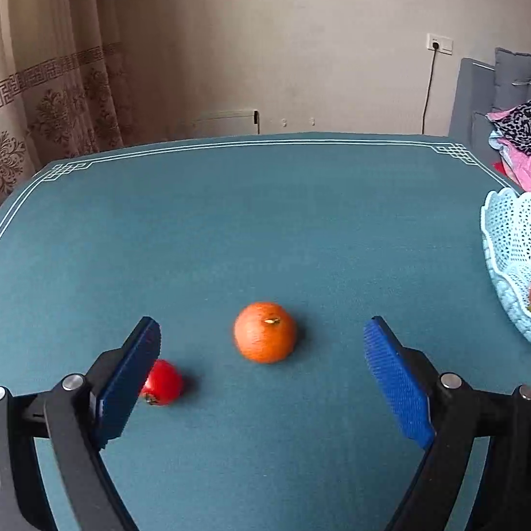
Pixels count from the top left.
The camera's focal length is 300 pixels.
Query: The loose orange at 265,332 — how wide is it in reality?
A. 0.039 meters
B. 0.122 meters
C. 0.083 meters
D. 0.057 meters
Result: A
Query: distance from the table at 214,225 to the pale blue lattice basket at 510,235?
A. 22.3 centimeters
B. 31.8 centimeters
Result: B
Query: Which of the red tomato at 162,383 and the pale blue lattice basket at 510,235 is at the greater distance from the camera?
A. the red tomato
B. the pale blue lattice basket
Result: B
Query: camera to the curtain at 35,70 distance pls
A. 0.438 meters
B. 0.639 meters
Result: A
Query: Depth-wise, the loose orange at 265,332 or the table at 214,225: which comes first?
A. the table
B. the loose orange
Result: B
